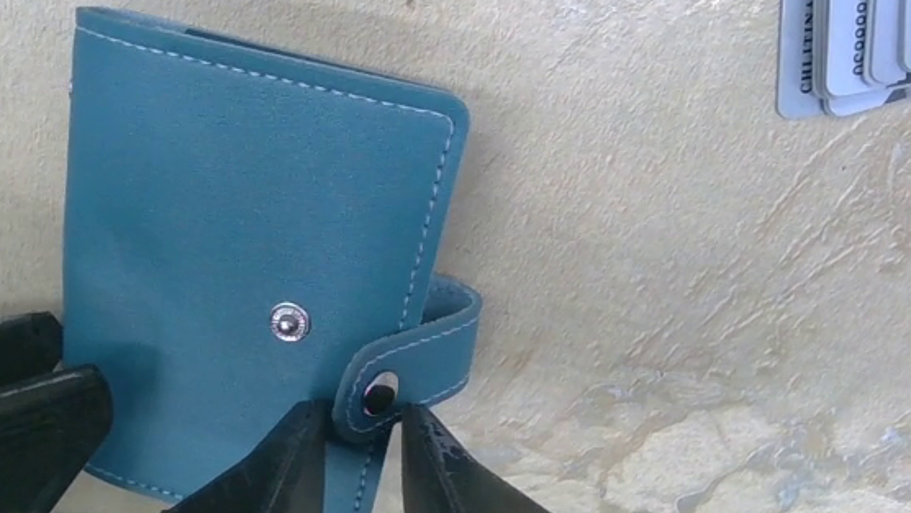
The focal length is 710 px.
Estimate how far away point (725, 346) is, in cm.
16.7
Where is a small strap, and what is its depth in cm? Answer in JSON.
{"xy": [423, 354], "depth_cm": 14.1}
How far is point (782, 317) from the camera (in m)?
0.164
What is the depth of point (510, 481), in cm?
18.5
